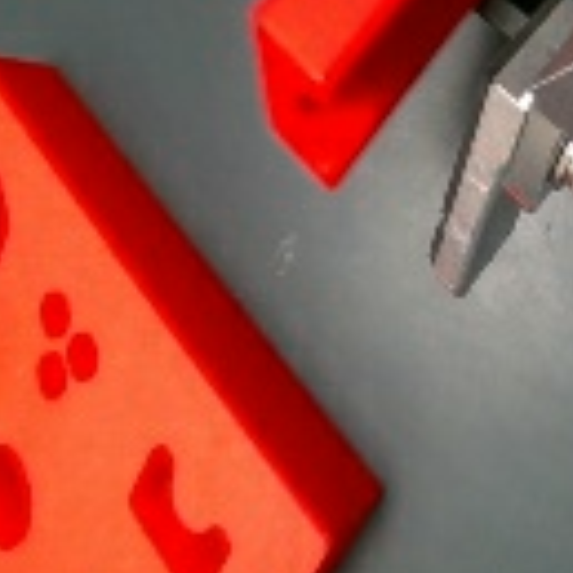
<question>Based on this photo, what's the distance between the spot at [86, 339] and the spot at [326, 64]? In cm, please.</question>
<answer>18.4 cm</answer>
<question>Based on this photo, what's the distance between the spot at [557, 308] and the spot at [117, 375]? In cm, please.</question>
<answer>16.4 cm</answer>
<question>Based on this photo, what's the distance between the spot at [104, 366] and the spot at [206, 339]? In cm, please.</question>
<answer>4.4 cm</answer>
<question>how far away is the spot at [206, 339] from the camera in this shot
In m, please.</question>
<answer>0.270 m</answer>
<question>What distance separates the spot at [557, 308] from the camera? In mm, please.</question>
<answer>241 mm</answer>
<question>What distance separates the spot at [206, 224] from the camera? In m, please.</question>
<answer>0.311 m</answer>
